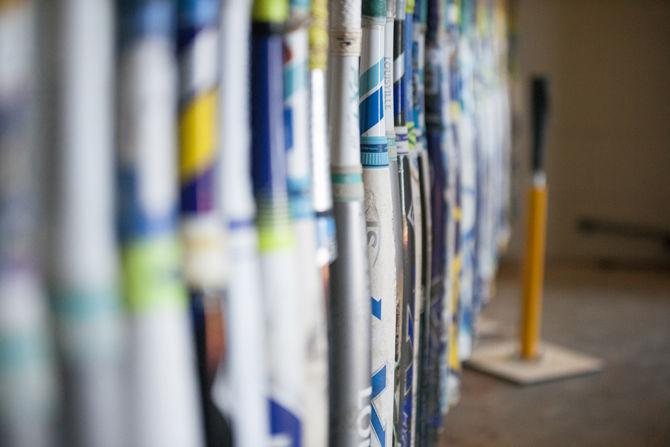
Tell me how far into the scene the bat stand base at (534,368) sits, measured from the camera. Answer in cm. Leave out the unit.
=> 377.6
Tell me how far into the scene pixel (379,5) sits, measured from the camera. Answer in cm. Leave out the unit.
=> 181.8
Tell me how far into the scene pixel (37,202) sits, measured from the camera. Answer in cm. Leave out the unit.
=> 140.3
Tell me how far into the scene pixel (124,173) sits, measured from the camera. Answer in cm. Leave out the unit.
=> 142.6
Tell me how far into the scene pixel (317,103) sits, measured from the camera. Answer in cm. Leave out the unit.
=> 165.4
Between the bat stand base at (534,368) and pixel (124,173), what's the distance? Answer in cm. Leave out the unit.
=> 256.4
